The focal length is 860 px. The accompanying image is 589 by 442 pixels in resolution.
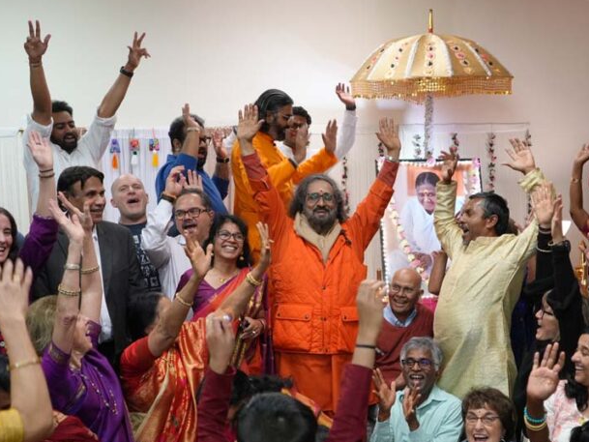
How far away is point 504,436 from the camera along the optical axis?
10.5ft

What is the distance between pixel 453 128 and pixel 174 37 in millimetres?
2379

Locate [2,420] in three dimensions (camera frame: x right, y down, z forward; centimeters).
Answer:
(-57, 39, 170)

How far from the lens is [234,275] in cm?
379

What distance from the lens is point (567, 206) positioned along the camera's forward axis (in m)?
7.23

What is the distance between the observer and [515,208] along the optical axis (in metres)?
7.19

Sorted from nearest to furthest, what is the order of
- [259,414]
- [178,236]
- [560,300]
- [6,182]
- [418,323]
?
[259,414] < [560,300] < [418,323] < [178,236] < [6,182]

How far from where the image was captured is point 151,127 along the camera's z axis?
6.92 meters

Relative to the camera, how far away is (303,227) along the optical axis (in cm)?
395

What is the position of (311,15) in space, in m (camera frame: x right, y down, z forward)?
(0.15, -1.66, 7.10)

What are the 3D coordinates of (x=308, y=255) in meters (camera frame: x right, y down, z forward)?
(0.06, 0.16, 3.88)

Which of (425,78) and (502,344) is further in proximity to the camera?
(425,78)

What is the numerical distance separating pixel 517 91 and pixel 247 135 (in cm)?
397

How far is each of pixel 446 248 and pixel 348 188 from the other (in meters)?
2.90

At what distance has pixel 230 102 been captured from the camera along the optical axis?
23.0 ft

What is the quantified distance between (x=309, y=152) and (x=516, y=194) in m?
1.77

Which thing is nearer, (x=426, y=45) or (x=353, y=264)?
(x=353, y=264)

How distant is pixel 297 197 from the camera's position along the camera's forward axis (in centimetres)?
401

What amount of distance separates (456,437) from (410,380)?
324 millimetres

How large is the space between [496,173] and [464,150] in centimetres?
33

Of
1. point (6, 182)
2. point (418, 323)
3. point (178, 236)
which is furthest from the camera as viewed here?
point (6, 182)

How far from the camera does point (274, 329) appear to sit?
3.89 metres

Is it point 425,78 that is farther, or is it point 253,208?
point 425,78
